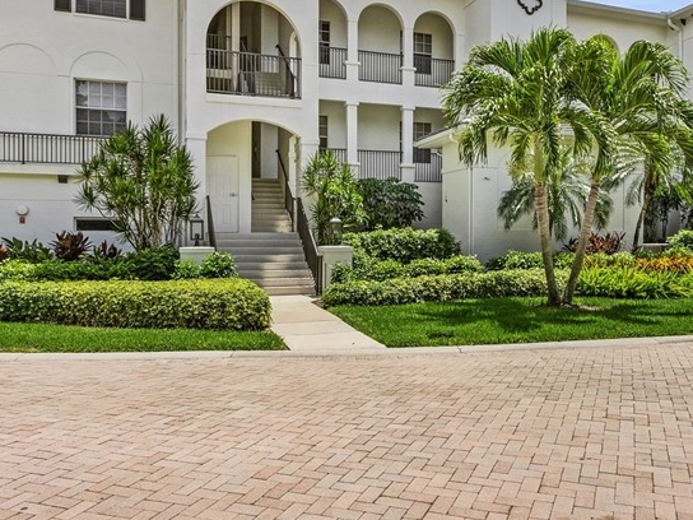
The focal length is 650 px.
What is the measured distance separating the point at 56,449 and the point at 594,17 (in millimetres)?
24125

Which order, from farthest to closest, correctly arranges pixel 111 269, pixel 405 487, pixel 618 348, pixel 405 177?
pixel 405 177, pixel 111 269, pixel 618 348, pixel 405 487

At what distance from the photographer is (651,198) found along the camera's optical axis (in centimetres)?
2075

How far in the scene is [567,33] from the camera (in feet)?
36.9

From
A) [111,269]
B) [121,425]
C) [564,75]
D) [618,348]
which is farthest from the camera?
[111,269]

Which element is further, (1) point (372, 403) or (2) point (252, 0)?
(2) point (252, 0)

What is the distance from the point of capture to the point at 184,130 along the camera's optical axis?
17753 millimetres

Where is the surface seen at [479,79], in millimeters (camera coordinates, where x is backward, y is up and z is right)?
(-11562, 3328, 2478)

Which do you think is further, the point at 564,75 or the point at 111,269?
the point at 111,269

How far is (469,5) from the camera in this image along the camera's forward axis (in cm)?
2246

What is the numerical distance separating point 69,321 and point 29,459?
21.4ft

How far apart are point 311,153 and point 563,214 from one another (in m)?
7.17

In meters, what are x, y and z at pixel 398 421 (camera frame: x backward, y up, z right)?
(-6.08, -1.46, 0.50)

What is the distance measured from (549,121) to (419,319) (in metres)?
4.16

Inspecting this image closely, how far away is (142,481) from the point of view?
4.86m

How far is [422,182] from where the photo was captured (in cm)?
2169

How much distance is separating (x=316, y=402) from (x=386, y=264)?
871 centimetres

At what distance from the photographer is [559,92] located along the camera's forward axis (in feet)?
36.9

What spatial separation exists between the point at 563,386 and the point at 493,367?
1.20 metres

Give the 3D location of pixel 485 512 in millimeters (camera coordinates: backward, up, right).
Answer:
(-4134, -1577, 895)

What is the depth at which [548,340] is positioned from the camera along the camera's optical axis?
9.63m

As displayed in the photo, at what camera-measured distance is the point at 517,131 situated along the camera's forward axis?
11.8 meters

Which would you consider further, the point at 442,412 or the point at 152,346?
the point at 152,346
